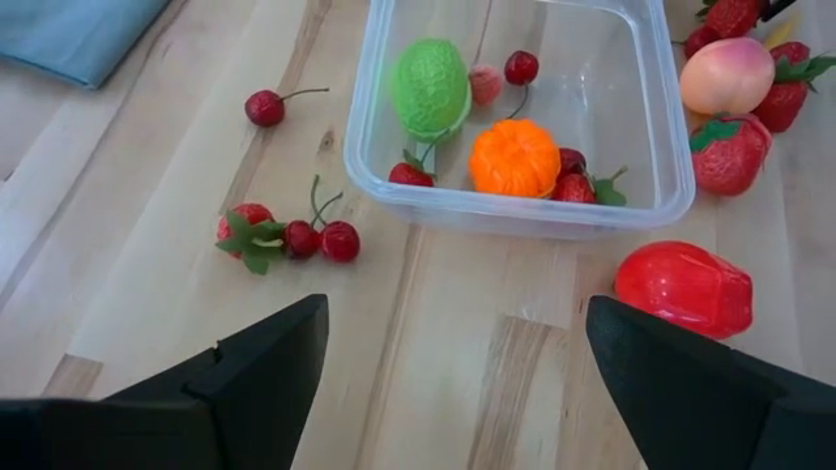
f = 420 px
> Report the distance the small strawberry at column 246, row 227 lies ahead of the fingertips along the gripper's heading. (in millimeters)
112 millimeters
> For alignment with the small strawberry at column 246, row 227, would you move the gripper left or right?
Left
